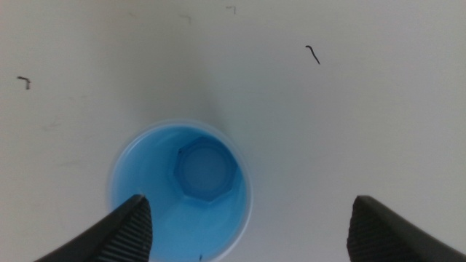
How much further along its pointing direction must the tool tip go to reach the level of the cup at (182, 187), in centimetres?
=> 11 centimetres.
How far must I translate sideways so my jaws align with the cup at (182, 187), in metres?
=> Left: 0.04 metres.
